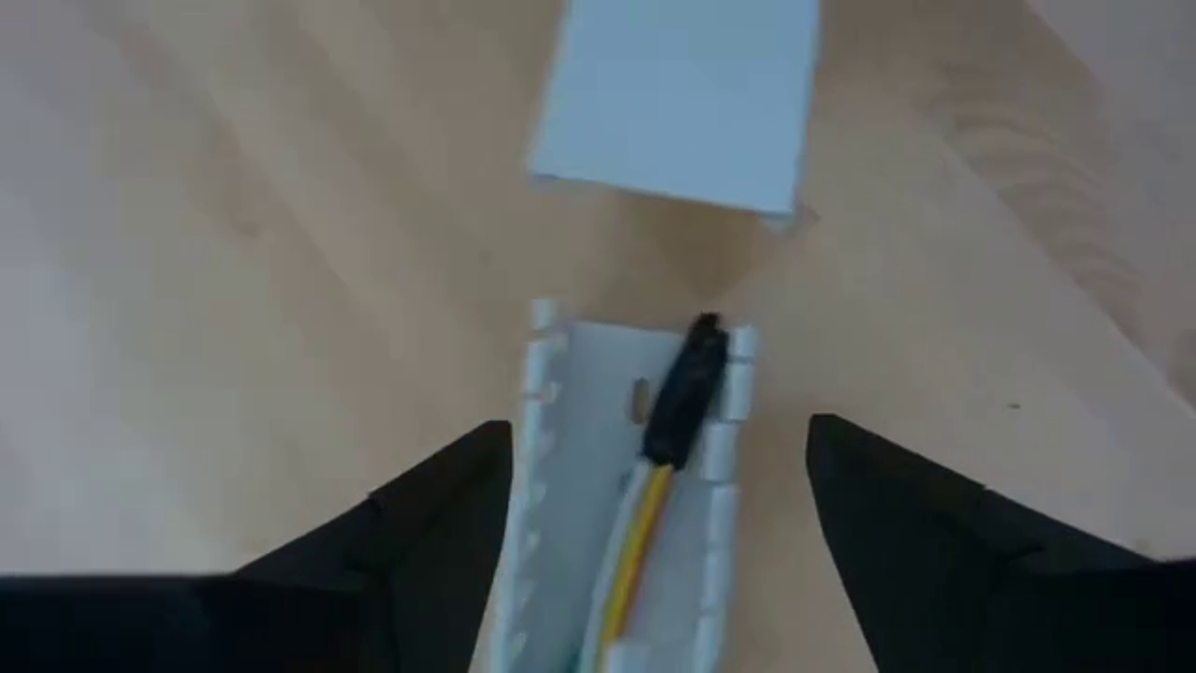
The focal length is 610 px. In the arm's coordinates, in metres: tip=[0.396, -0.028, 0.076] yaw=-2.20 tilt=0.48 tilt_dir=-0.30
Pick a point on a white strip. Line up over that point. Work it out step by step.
White strip: pixel (638, 485)
Going straight down, the gripper lands at: (677, 433)
Gap right in the image ≈ -0.012 m
Gap up in the image ≈ -0.015 m
Image right, in the arm's axes = (cos(yaw), sin(yaw)) = (cos(-2.20), sin(-2.20)) = (-0.589, -0.808)
Image up, in the arm's axes = (-sin(yaw), cos(yaw)) = (0.808, -0.589)
Move = gap right * image right + gap up * image up = -0.012 * (-0.589, -0.808) + (-0.015) * (0.808, -0.589) = (-0.005, 0.019) m
New position = tip + move = (0.396, -0.028) + (-0.005, 0.019) = (0.391, -0.009) m
Distance to move = sqrt((-0.005)^2 + 0.019^2) = 0.01965 m
Lined up to begin with (within 0.02 m)? 0.01965 < 0.02, so yes
